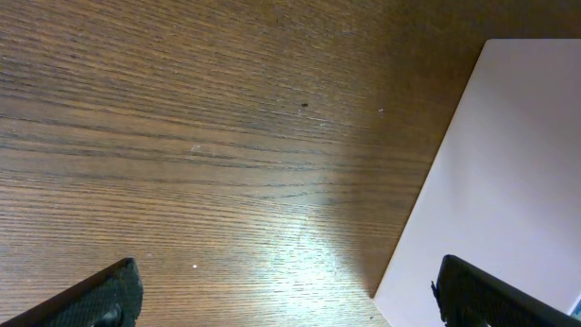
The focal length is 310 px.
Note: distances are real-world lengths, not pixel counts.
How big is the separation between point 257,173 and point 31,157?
0.309ft

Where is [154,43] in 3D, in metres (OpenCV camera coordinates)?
(-0.054, -0.048, 0.123)

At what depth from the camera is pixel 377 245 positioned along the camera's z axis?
0.680ft

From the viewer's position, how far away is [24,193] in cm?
12.5

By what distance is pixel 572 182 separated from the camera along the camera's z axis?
0.130m

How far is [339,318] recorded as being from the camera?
22.1 centimetres

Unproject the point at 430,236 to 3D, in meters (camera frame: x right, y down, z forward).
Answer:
(0.087, 0.045, 0.189)

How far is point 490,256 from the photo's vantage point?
153mm

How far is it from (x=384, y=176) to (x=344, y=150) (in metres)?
0.035

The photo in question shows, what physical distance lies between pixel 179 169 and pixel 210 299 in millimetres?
82

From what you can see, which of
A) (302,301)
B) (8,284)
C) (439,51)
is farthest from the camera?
(302,301)

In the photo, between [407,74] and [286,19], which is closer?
[286,19]

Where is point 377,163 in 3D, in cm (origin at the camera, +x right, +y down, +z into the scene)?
(5.2, 0.0, 18.2)

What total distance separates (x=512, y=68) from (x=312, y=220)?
13.8 cm

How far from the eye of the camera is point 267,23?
134 millimetres

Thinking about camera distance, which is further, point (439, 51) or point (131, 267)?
point (439, 51)

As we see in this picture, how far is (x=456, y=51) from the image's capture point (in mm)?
174

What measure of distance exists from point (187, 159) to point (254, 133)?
1.33 inches

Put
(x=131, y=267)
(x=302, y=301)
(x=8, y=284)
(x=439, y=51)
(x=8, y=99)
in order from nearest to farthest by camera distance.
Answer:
(x=131, y=267) → (x=8, y=99) → (x=8, y=284) → (x=439, y=51) → (x=302, y=301)

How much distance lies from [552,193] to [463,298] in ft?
0.305

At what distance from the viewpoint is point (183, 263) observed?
0.531 feet

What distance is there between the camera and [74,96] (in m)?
0.120
